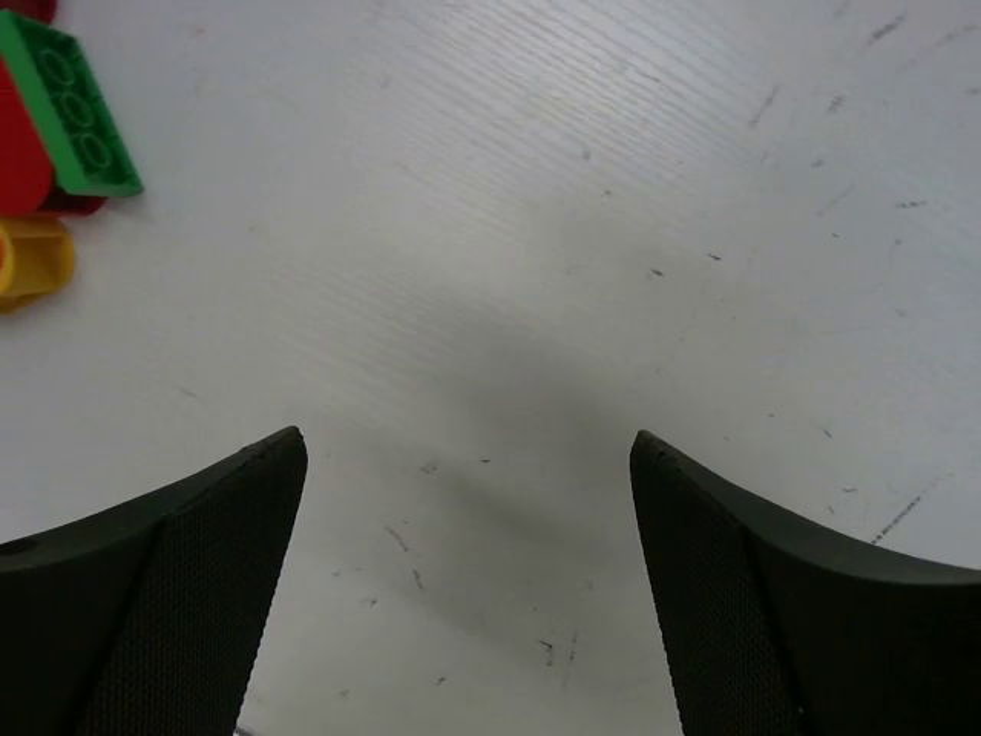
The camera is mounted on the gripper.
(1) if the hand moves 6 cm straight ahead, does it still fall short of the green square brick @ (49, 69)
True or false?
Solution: True.
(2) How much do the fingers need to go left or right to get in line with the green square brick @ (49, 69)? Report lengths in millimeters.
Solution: 154 mm to the left.
